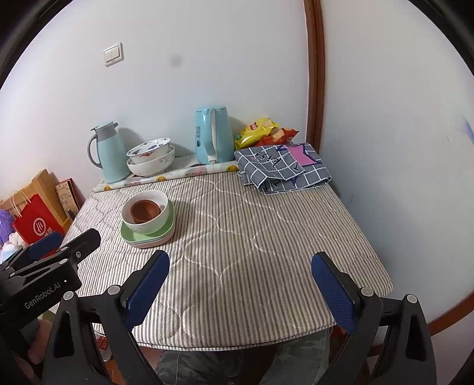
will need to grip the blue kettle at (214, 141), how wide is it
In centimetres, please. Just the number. 12.6
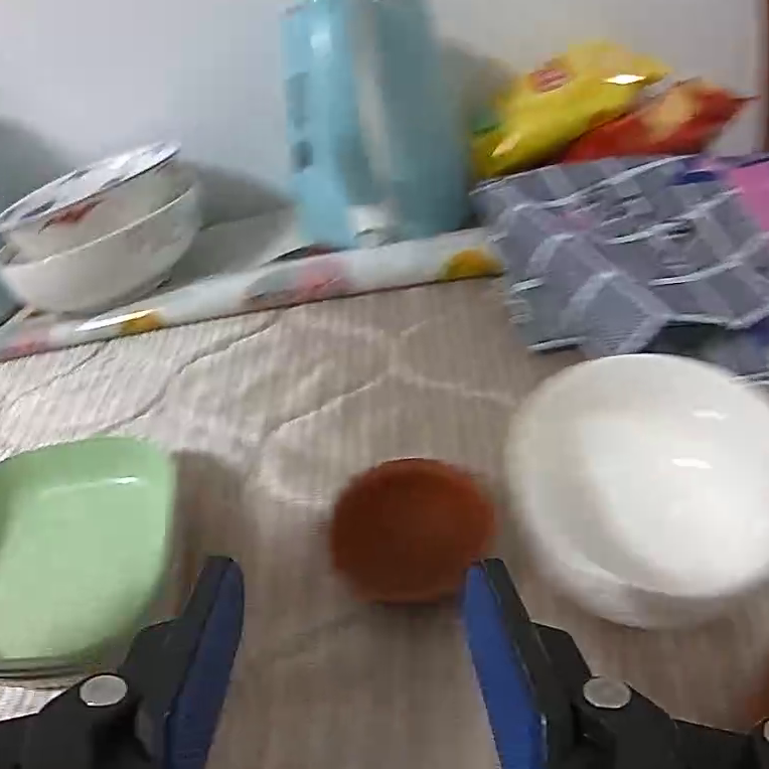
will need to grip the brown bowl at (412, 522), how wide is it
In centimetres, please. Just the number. 7.0
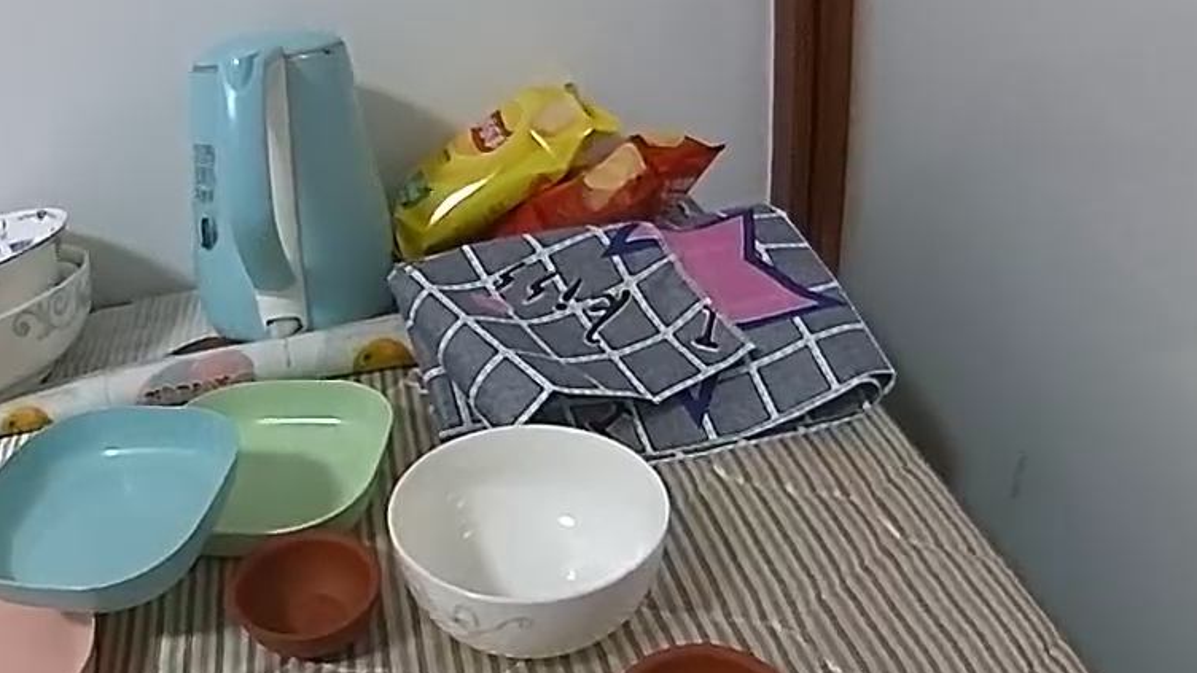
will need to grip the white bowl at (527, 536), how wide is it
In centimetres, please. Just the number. 11.8
